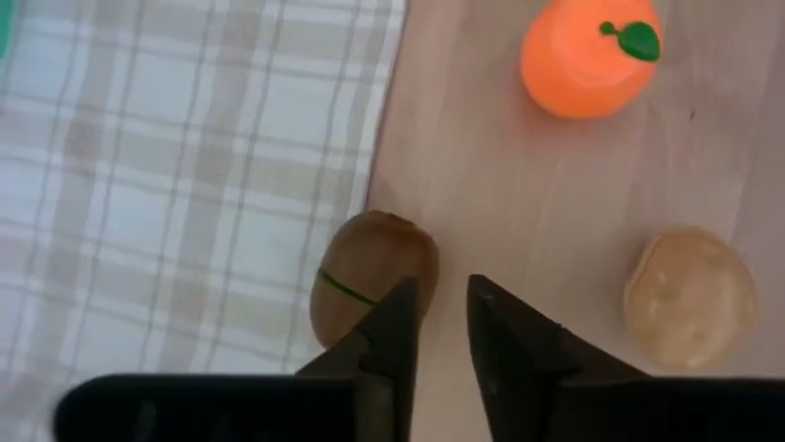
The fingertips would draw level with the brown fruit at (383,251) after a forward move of 0.04 m.
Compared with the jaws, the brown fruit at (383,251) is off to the left.
